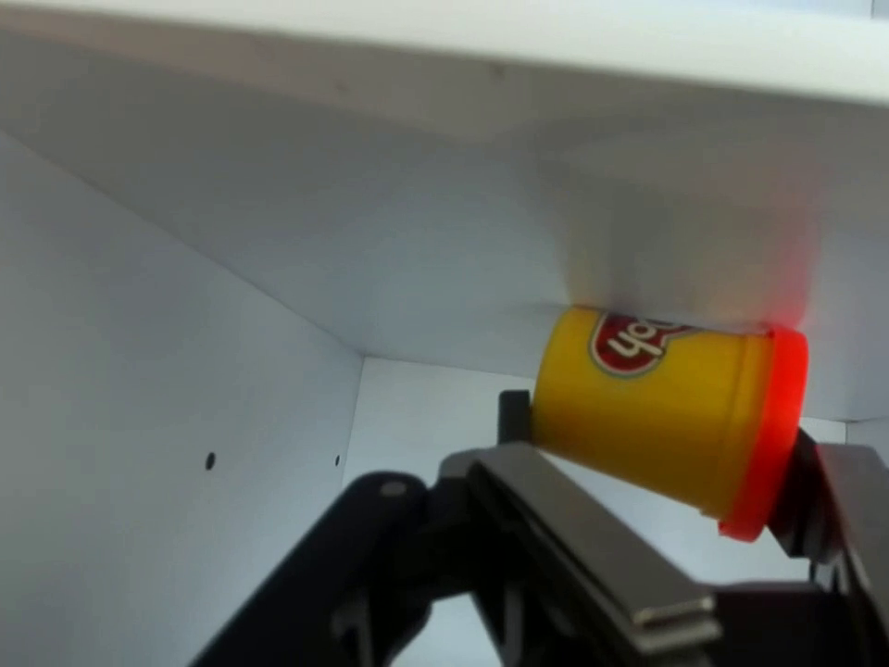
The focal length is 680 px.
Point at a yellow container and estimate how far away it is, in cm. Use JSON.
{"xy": [669, 399], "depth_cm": 14.3}
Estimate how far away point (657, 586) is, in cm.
8.1
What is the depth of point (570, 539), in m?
0.091
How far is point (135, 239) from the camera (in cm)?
14.8
